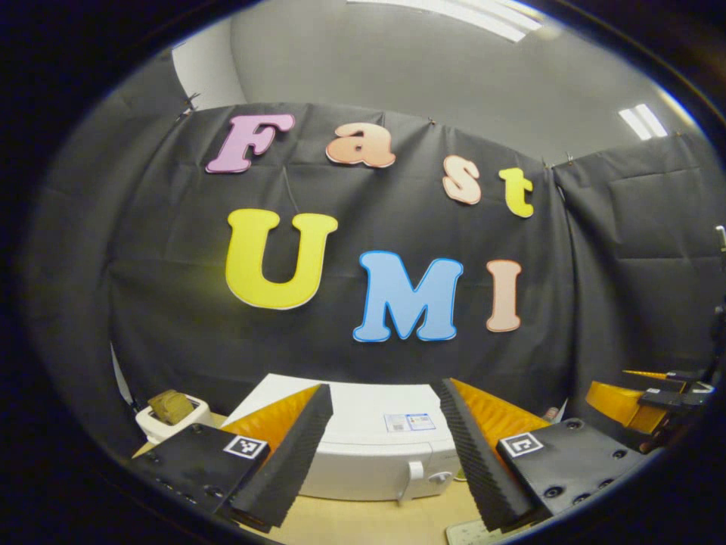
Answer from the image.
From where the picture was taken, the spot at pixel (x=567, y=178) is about 90.7 centimeters away.
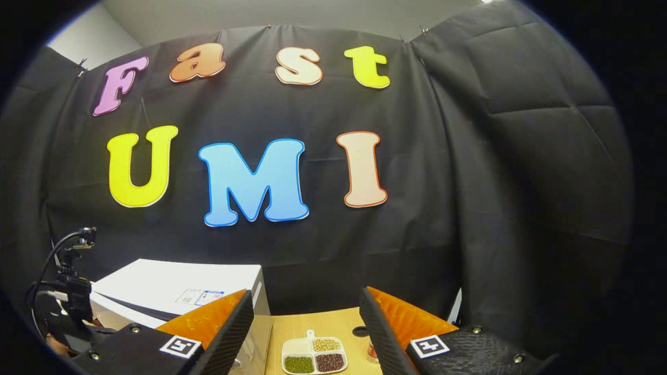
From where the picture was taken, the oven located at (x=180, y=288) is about 32.3 centimeters away.
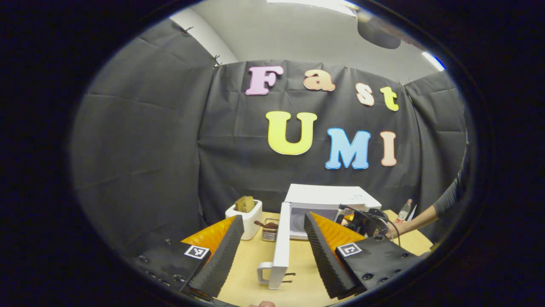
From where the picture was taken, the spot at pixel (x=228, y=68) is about 95.9 centimeters away.
